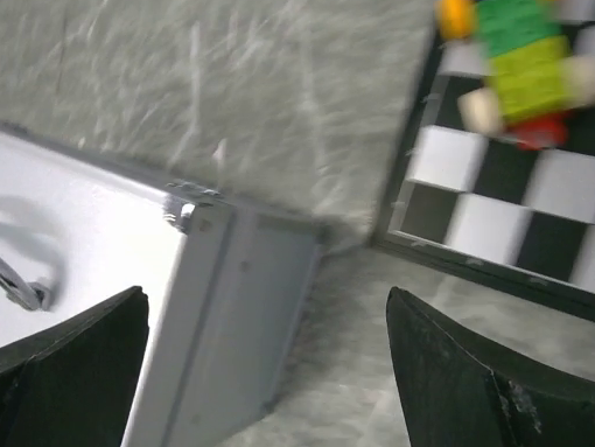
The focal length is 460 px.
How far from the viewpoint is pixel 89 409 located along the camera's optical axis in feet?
0.331

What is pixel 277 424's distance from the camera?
1.145 ft

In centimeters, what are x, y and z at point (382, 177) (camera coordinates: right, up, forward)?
(6.0, 3.2, 33.0)

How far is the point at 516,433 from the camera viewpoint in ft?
0.217

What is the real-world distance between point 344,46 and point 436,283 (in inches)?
7.38

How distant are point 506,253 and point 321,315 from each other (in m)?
0.136

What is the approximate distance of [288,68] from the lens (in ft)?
1.214

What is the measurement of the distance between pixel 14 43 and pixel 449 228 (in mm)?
539

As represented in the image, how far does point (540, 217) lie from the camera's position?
0.266 m

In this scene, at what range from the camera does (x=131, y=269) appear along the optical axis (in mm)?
215

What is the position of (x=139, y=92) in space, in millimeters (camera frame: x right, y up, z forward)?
(-152, 125, 440)

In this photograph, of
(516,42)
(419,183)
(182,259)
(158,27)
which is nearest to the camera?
(182,259)

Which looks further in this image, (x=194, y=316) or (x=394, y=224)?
(x=394, y=224)

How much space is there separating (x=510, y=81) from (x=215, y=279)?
0.178 m

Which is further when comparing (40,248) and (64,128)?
(64,128)

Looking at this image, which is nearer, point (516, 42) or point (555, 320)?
point (516, 42)

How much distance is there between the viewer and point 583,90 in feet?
0.813

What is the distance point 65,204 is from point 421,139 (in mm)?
216

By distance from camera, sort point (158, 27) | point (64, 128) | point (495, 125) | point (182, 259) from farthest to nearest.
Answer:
point (64, 128)
point (158, 27)
point (495, 125)
point (182, 259)

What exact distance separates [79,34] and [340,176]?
341 mm

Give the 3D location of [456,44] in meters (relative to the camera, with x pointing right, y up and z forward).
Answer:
(0.100, 0.112, 0.294)

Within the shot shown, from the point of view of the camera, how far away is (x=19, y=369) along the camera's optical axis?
0.258 feet

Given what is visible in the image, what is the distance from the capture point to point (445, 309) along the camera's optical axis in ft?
0.997
